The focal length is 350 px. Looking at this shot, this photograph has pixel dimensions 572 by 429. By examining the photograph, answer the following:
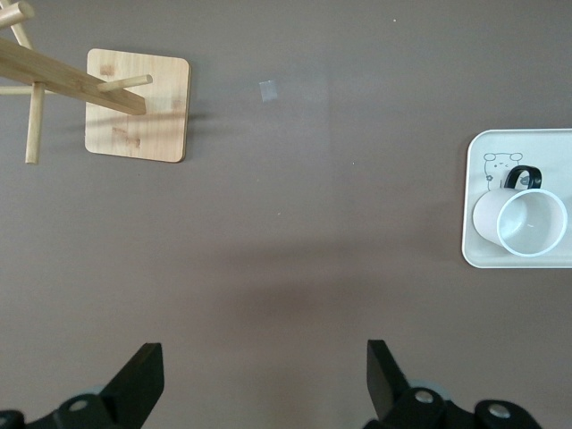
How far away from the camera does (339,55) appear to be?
527 mm

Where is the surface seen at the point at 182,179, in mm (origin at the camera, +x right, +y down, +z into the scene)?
(-173, -64, 565)

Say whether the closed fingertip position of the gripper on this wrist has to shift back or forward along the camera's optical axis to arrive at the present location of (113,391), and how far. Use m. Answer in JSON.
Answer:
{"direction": "back", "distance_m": 0.050}

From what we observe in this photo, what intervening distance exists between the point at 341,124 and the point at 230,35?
22.0 cm

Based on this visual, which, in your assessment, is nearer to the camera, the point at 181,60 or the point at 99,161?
the point at 181,60

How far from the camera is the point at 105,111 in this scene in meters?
0.550

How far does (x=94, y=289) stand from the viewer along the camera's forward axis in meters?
0.600

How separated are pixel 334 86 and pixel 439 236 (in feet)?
0.959

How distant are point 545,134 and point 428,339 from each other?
1.231ft

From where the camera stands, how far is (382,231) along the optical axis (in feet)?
1.850

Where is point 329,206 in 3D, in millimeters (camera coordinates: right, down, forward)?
(65, -20, 561)

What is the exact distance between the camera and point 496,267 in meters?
0.561

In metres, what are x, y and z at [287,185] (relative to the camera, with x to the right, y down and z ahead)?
(-0.002, -0.053, 0.559)

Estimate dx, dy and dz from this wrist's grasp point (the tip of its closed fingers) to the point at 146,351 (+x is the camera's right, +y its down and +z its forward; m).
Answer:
(-0.047, -0.009, -0.026)

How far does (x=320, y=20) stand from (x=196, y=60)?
0.657 ft

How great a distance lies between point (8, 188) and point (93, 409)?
2.113ft

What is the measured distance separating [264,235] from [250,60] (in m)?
0.276

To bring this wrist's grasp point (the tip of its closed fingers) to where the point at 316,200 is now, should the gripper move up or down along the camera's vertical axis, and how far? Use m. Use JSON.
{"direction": "up", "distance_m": 0.091}

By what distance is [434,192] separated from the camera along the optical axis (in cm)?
55.2

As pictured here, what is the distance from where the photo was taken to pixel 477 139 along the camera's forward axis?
1.755 feet

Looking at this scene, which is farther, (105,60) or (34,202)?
(34,202)

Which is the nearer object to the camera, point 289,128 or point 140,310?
point 289,128

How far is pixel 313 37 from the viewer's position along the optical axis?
524mm

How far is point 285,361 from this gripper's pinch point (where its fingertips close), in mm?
478

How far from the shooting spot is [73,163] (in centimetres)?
56.9
